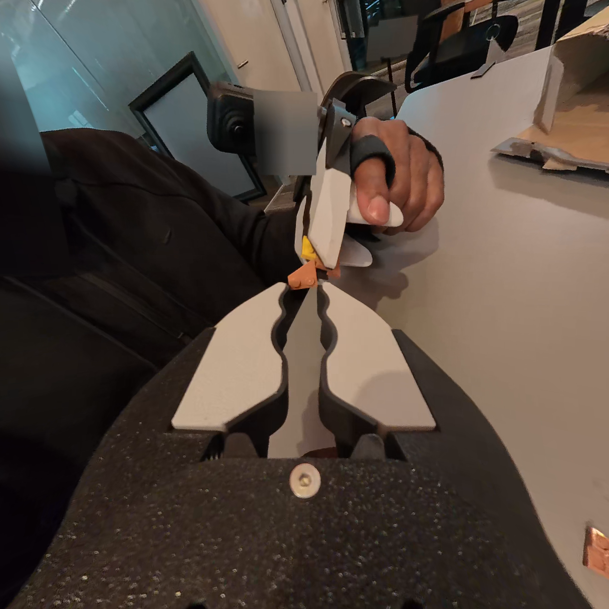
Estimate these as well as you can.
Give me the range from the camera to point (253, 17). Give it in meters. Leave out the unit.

2.052

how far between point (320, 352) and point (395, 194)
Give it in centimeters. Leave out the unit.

14.9

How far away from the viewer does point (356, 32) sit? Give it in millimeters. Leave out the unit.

1267

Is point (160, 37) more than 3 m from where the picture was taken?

no

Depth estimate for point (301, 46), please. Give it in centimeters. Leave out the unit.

246.1

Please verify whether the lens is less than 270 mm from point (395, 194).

yes

